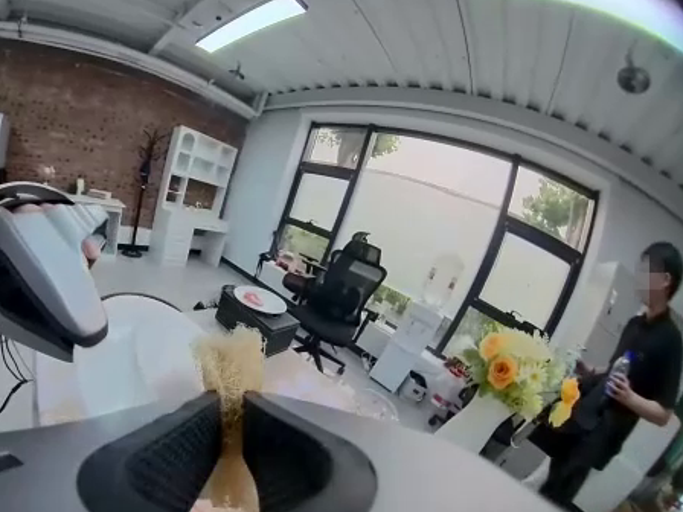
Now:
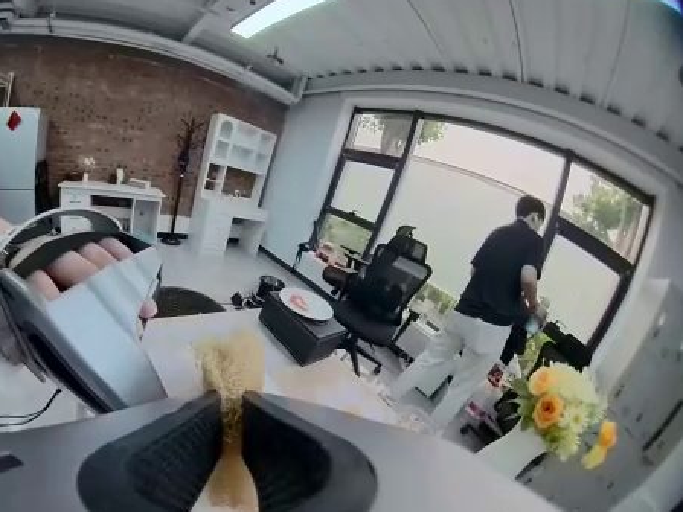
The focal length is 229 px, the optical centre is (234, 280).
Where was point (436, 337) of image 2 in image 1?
[396, 336]
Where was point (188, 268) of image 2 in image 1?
[149, 280]
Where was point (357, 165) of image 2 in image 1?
[314, 177]
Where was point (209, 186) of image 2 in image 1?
[170, 198]
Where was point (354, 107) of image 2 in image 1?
[312, 122]
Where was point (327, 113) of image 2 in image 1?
[285, 128]
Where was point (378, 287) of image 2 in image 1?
[336, 290]
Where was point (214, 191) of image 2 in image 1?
[175, 202]
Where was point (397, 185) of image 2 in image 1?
[351, 195]
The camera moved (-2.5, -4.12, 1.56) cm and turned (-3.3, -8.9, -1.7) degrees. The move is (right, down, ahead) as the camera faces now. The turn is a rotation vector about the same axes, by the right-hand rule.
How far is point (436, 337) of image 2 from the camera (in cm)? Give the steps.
In image 1: (396, 336)
Lens distortion: too large to triangulate
Depth by eye ≈ 150.3 cm
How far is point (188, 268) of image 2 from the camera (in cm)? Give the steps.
In image 1: (149, 280)
Lens distortion: small
With the camera's turn undone = (149, 280) rotated by (3.3, 8.9, 1.7) degrees = (188, 265)
Parallax in y = 265 − 268 = -3 px, too small to triangulate
Depth by eye ≈ 278.4 cm
